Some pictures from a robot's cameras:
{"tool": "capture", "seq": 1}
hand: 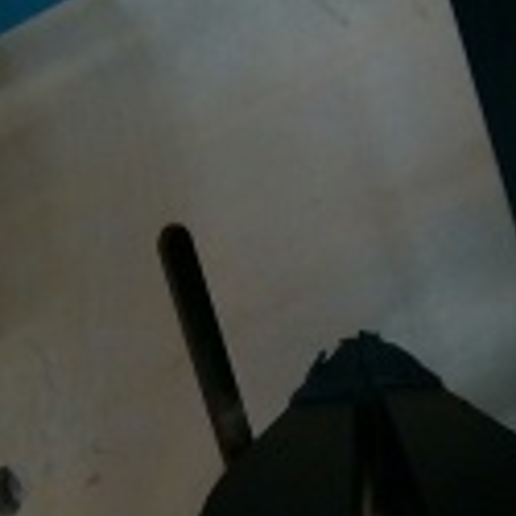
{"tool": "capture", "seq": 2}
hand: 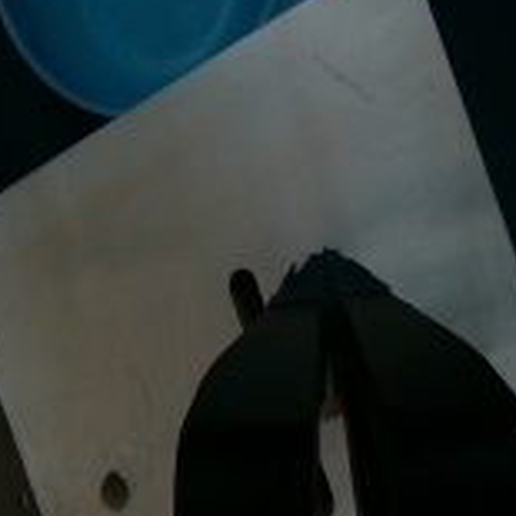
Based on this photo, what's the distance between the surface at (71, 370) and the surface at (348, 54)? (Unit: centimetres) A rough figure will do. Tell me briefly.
Between the surface at (71, 370) and the surface at (348, 54), the distance is 11cm.
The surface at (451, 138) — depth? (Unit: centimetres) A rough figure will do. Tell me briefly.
The z-distance from the camera to the surface at (451, 138) is 16cm.
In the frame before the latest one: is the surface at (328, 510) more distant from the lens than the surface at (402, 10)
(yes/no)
No
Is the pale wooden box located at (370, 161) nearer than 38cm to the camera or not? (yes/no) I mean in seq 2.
Yes
